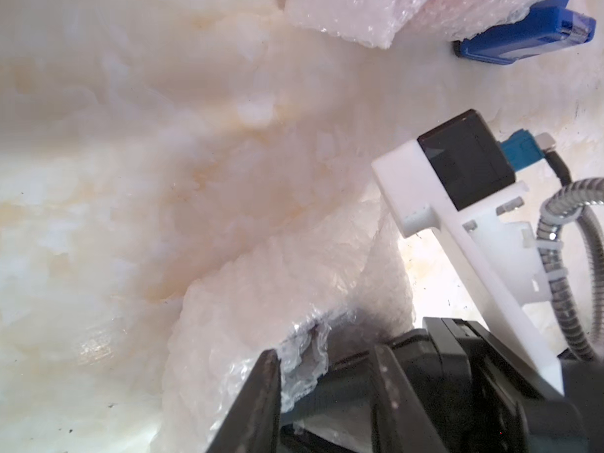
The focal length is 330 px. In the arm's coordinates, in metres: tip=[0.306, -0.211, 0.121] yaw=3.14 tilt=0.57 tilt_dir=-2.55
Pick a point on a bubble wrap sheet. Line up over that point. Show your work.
Bubble wrap sheet: at (288, 312)
Where the gripper would land: (229, 254)
Offset right in the picture ≈ 0.007 m
Offset up in the picture ≈ -0.002 m
Picture right, in the arm's axes = (cos(yaw), sin(yaw)) = (cos(3.14), sin(3.14)) = (-1.000, 0.002)
Picture up, in the arm's axes = (-sin(yaw), cos(yaw)) = (-0.002, -1.000)
Move = offset right × picture right + offset up × picture up = 0.007 × (-1.000, 0.002) + (-0.002) × (-0.002, -1.000) = (-0.007, 0.002) m
Goal = tip + move = (0.306, -0.211) + (-0.007, 0.002) = (0.299, -0.209) m
Distance to move = √((-0.007)² + 0.002²) = 0.007 m
Lined up before moving (within 0.02 m)? 0.007 < 0.02, so yes
